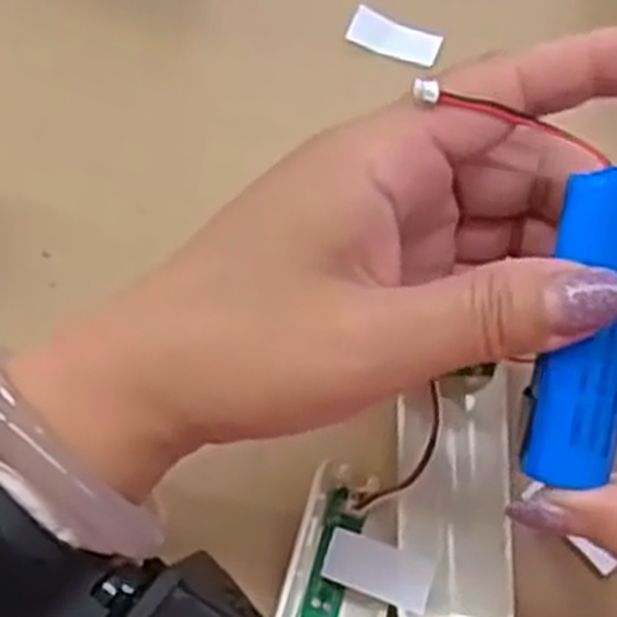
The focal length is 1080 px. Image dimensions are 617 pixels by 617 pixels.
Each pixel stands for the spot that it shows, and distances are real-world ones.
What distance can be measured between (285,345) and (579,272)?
0.065 meters

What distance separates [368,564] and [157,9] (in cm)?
23.2

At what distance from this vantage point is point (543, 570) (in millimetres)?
337

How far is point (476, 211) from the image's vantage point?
26.9 cm

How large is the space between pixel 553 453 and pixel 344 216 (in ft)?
0.244

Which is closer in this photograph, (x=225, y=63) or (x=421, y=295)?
(x=421, y=295)

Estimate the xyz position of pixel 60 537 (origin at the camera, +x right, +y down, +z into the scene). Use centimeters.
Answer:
(-5.8, 5.4, 25.0)

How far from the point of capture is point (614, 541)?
0.250m

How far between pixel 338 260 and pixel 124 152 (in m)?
0.184

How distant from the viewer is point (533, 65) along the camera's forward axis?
0.245 m

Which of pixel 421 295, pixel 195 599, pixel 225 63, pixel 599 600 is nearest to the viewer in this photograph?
pixel 421 295

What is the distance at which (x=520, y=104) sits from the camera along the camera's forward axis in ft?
0.810

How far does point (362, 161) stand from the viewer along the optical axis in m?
0.241

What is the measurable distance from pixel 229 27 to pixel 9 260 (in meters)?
0.126

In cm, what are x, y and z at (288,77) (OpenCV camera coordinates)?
(-0.8, -8.8, 41.3)

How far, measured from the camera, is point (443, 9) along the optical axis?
431 mm

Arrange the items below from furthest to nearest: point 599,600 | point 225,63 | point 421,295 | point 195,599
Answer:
1. point 225,63
2. point 599,600
3. point 195,599
4. point 421,295

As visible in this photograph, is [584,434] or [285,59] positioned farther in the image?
[285,59]

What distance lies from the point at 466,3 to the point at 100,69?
0.146 metres

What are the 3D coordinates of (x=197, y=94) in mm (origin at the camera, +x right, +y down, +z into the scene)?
(-42, -81, 410)

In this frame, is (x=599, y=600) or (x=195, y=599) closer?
(x=195, y=599)

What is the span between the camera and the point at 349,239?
237 mm

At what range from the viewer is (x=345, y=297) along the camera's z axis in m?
0.232
